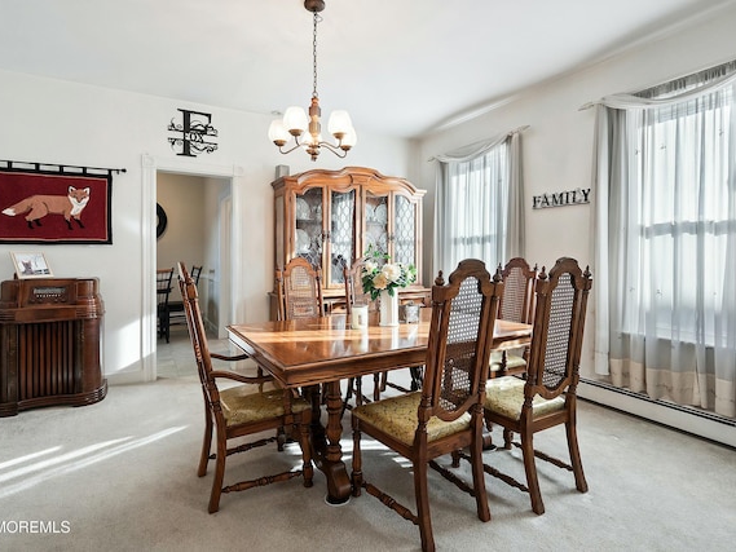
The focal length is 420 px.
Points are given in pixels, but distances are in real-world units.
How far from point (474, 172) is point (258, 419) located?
361 cm

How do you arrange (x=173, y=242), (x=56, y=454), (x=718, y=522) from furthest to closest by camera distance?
(x=173, y=242)
(x=56, y=454)
(x=718, y=522)

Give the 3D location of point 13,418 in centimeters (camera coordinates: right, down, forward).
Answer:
(-259, 104, 295)

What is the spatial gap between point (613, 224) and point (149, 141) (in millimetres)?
4096

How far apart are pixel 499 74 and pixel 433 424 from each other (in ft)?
10.1

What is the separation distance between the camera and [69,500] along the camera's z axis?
1966mm

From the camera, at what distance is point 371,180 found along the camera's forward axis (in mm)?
4534

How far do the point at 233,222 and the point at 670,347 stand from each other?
12.7 feet

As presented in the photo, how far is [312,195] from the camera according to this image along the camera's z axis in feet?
14.1

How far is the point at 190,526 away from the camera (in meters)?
1.78

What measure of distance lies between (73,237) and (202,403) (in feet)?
6.14

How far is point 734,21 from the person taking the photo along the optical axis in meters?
2.64

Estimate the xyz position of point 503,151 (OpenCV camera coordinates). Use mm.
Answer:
(1356, -1247, 4220)

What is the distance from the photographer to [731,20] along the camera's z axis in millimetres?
2649

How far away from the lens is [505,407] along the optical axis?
2.04m

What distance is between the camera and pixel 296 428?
207 centimetres

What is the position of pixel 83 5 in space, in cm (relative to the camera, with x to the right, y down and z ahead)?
(-174, -165, 249)

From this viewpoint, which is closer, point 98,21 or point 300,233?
point 98,21

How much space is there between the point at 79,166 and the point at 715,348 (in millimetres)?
5009

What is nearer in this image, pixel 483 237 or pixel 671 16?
pixel 671 16

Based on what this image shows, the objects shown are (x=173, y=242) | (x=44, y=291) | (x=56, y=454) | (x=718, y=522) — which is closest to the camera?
(x=718, y=522)

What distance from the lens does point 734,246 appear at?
8.57ft

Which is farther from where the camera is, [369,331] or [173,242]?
[173,242]
